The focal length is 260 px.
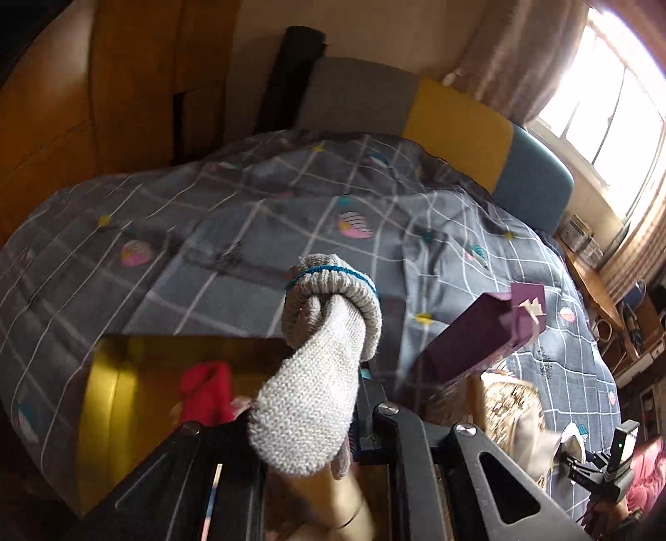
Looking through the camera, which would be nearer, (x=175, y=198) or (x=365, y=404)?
(x=365, y=404)

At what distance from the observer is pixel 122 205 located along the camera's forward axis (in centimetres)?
37.9

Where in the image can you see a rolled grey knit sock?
(321, 366)

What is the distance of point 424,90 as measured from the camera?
0.64 meters

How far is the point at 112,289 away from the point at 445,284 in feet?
1.76

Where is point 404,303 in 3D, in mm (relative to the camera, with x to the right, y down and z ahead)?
(102, 17, 327)

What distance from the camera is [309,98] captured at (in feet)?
2.40

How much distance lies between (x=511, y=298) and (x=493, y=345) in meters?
0.05

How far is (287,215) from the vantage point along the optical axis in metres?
0.41

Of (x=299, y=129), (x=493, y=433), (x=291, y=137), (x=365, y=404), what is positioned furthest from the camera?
(x=299, y=129)

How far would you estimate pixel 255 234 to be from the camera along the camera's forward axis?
381 mm

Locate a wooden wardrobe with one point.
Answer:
(83,104)

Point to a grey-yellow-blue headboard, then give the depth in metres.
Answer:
[458,125], 0.665 metres

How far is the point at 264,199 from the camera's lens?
39.7cm

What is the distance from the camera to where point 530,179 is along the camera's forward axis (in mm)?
675

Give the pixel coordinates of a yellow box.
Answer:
[104, 400]

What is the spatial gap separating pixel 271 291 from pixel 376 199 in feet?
0.89

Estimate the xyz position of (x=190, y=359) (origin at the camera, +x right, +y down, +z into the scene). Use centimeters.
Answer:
(-14.4, 7.2, 23.5)

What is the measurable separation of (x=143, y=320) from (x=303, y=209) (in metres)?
0.30

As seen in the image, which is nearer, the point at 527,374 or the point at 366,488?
the point at 366,488

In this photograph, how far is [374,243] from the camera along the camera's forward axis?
445mm
